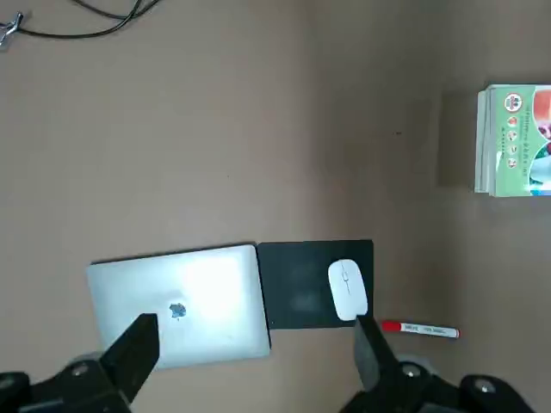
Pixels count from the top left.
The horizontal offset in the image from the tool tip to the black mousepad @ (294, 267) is 0.031 m to the right.
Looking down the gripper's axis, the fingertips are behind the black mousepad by 0.434 m.
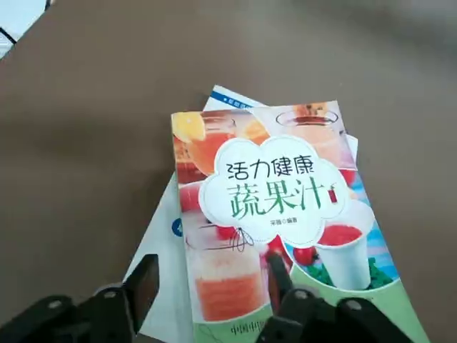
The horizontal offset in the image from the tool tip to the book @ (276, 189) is 0.050 m to the right.
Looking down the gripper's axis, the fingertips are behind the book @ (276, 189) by 0.105 m.
